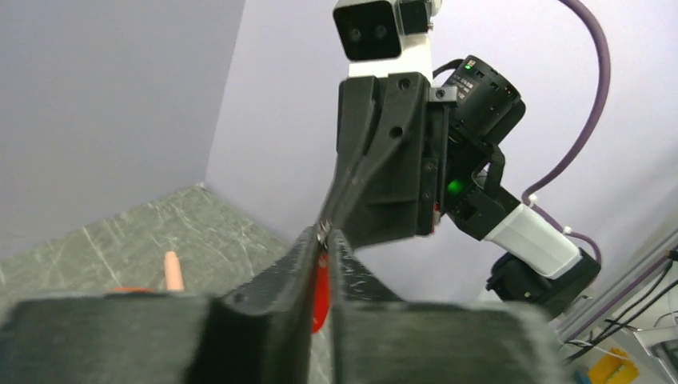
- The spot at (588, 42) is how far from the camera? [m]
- It's 0.625m away.
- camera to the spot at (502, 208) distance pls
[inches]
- The camera is 13.3in from the spot at (502, 208).
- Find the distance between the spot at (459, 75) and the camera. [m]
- 0.285m from the camera.
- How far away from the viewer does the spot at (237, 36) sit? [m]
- Its depth is about 0.868m.
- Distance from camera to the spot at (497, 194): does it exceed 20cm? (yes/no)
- yes
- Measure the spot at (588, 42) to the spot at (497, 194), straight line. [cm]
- Around 50.1cm, point to point.
